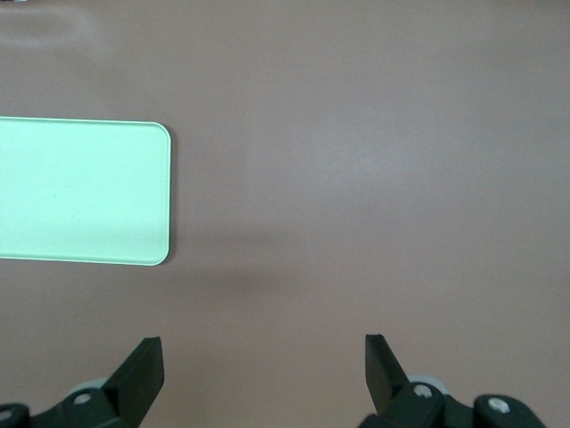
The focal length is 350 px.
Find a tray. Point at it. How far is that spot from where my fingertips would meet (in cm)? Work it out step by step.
Where the fingertips would meet: pixel (264, 341), depth ≈ 16.4 cm
Tray: pixel (85, 183), depth ≈ 64.3 cm
Ahead = object depth − fingertip depth = 64.3 − 16.4 = 47.9 cm
Right of the fingertips ≈ -36.7 cm
Down from the fingertips ≈ -12.0 cm
Total distance = √(ahead² + right² + down²) = √(47.9² + (-36.7)² + (-12.0)²) = 61.5 cm
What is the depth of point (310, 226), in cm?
64.0
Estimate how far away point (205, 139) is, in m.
0.633
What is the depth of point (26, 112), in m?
0.639
